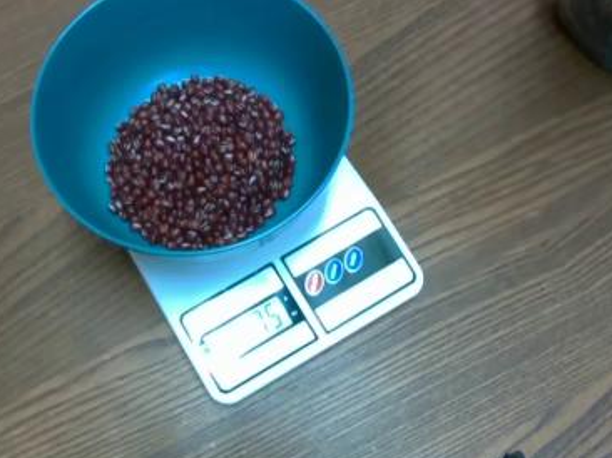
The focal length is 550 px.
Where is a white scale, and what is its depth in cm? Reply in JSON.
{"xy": [266, 301], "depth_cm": 33.7}
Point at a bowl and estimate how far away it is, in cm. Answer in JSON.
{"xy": [139, 42], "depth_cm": 32.7}
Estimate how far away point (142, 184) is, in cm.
32.4
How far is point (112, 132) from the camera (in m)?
0.343
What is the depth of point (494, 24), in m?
0.397
